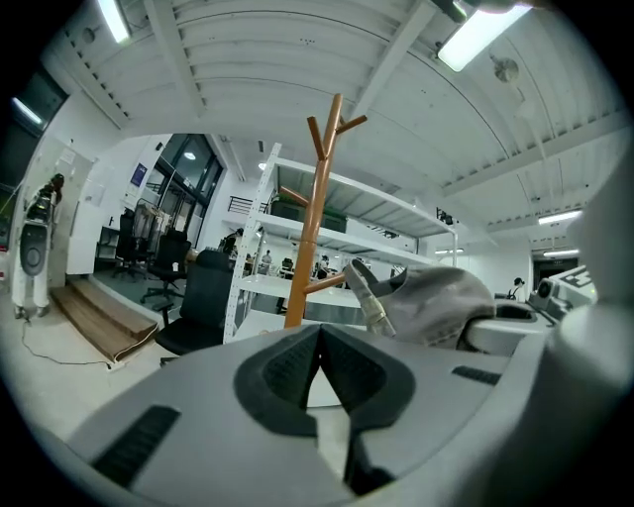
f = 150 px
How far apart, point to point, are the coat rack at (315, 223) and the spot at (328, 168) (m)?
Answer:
0.129
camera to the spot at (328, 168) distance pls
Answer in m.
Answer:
0.293
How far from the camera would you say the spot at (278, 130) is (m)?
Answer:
1.460
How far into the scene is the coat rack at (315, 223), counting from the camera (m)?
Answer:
0.275
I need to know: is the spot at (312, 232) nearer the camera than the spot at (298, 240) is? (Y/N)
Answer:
Y.
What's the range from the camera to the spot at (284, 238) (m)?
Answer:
1.388
